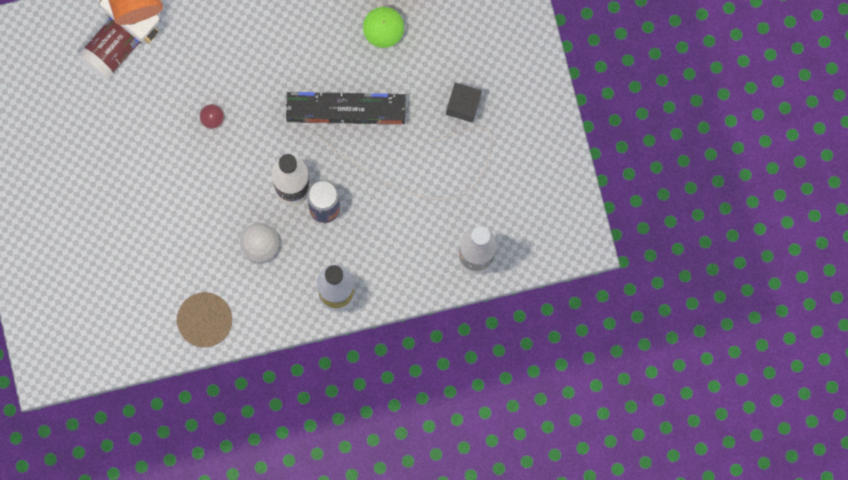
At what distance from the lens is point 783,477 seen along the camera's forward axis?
17.108 ft

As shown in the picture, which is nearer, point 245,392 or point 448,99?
point 448,99

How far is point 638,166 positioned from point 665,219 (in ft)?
0.412

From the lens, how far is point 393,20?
4.326 metres

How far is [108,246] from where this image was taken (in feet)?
14.170

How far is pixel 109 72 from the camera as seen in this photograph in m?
4.139

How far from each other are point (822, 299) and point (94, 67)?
6.007 ft

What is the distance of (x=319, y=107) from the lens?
432.7 cm

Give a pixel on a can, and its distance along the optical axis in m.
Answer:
[323, 201], 4.201 m

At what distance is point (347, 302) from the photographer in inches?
167.31

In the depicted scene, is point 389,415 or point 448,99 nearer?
point 448,99

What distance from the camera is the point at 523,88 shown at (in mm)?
4375

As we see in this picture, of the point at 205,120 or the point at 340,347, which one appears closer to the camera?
the point at 205,120

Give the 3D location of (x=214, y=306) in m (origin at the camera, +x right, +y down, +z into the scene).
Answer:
(-0.356, 0.113, 4.301)

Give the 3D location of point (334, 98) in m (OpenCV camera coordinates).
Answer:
(-0.153, -0.242, 4.330)

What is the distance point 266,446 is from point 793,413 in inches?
42.99

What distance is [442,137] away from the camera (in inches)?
171.47

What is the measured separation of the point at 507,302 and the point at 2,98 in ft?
4.367
